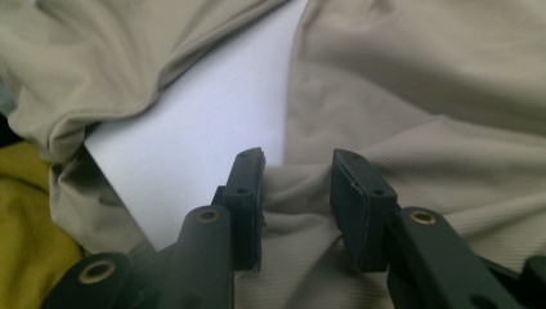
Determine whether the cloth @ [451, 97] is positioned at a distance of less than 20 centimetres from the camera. yes
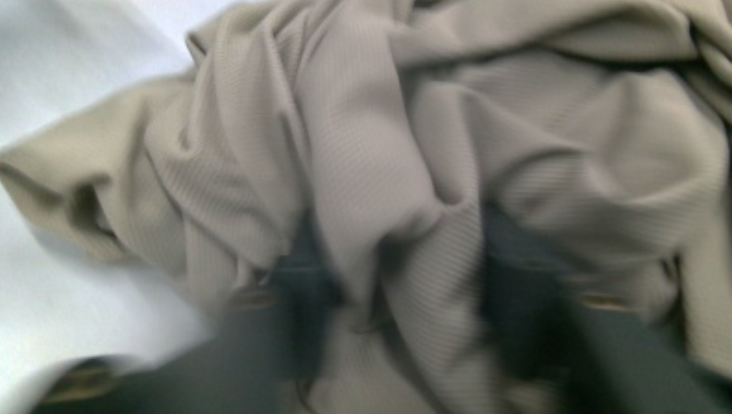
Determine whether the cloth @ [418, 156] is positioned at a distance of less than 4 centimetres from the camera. no
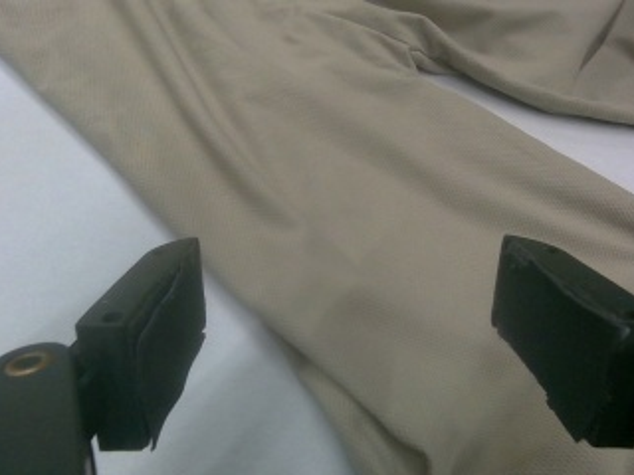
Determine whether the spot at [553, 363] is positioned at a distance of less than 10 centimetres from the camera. yes
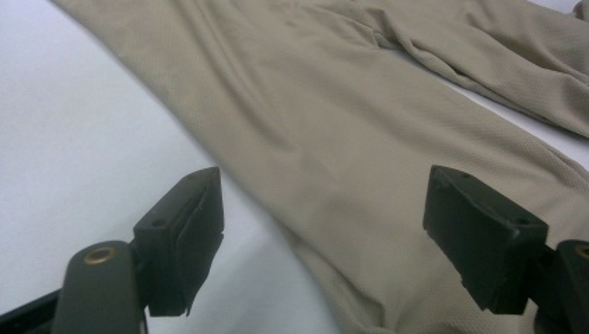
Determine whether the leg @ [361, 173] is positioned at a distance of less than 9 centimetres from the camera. no
